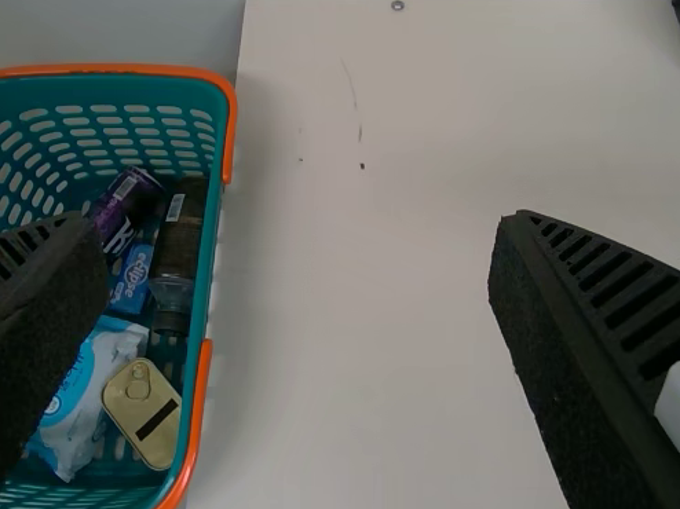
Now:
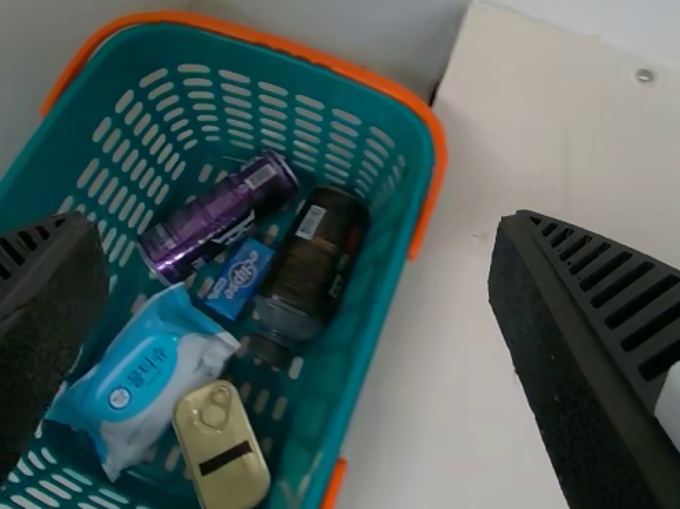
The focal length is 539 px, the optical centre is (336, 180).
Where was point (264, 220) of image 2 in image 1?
[145, 226]
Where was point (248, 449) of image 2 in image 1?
[174, 404]
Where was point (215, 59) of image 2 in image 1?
[46, 99]
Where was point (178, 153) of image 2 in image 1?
[52, 196]
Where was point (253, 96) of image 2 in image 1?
[93, 122]
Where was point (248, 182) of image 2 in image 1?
[116, 195]
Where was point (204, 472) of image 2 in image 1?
[141, 437]
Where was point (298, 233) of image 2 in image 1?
[167, 219]
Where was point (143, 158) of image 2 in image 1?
[16, 203]
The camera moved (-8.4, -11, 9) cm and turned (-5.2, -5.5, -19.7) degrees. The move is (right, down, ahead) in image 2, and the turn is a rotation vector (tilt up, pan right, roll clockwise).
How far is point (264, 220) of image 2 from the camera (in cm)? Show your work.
Match in image 1: (145, 226)
Lens distortion: small
Without the rotation = (145, 226) rotated by (5.2, 5.5, 19.7) degrees = (204, 121)
Disparity in y = 121 - 220 = -99 px
Pixels from centre = 121 - 180 = -59 px
Depth = (focal length · move down - pixels from centre · move ahead) / disparity = (539 · (-11) - (-59) · 9) / (-99) = (-5929 - (-531)) / (-99) = -5398 / (-99) = 54.5 cm
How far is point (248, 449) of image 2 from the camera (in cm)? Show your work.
Match in image 1: (174, 404)
Lens distortion: small
Without the rotation = (174, 404) rotated by (5.2, 5.5, 19.7) degrees = (178, 289)
Disparity in y = 289 - 449 = -160 px
Pixels from centre = 289 - 180 = 109 px
Depth = (focal length · move down - pixels from centre · move ahead) / disparity = (539 · (-11) - 109 · 9) / (-160) = (-5929 - 981) / (-160) = -6910 / (-160) = 43.2 cm
